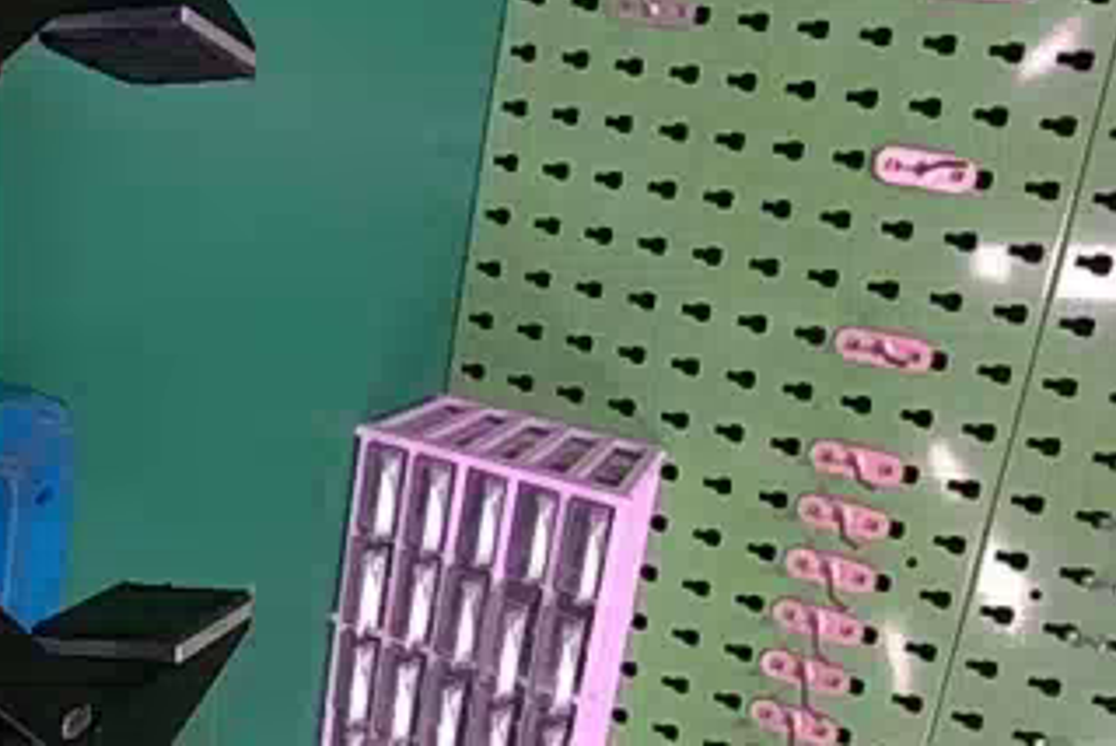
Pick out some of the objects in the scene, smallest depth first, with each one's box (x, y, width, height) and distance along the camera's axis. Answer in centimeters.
1. pink storage rack: [322, 396, 343, 350]; 56.5 cm
2. pink pegboard hook: [871, 144, 109, 49]; 60.7 cm
3. pink pegboard hook: [836, 326, 98, 49]; 62.8 cm
4. pink pegboard hook: [812, 441, 98, 49]; 64.9 cm
5. pink pegboard hook: [798, 494, 98, 49]; 64.9 cm
6. pink pegboard hook: [787, 546, 102, 49]; 65.8 cm
7. pink pegboard hook: [773, 599, 105, 49]; 67.1 cm
8. pink pegboard hook: [759, 651, 95, 46]; 67.2 cm

